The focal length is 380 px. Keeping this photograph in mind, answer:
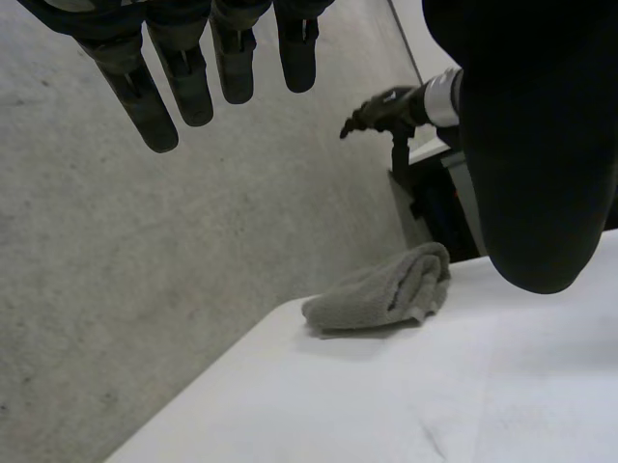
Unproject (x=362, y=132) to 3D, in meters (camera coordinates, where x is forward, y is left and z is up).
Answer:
(1.616, -0.224, 0.437)

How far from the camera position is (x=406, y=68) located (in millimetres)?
2358

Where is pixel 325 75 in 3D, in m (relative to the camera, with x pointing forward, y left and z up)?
(1.481, -0.062, 0.624)

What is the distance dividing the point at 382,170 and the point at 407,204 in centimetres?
22.9

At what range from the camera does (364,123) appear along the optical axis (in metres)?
0.58

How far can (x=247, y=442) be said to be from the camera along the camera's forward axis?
45.1 centimetres

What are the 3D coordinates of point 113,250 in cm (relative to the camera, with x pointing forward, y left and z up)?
(66.7, 34.8, -2.7)

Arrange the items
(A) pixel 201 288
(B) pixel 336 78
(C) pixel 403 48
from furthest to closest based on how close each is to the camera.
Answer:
(C) pixel 403 48 > (B) pixel 336 78 > (A) pixel 201 288

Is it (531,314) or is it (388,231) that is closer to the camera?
(531,314)

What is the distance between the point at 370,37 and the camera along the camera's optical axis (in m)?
1.99

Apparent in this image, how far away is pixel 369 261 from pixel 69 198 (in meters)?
0.98

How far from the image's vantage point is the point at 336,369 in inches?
20.48

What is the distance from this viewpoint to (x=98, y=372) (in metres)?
0.60

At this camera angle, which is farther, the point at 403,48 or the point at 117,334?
the point at 403,48

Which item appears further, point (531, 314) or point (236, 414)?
point (236, 414)

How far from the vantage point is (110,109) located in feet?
2.40

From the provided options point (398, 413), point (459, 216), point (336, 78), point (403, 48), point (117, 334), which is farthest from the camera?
point (403, 48)

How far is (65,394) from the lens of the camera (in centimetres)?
55.7

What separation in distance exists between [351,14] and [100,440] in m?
1.96

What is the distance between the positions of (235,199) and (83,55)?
0.42 m

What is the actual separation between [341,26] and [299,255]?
1.22 metres

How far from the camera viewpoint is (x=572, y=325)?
0.39 meters

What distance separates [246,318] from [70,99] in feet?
1.82
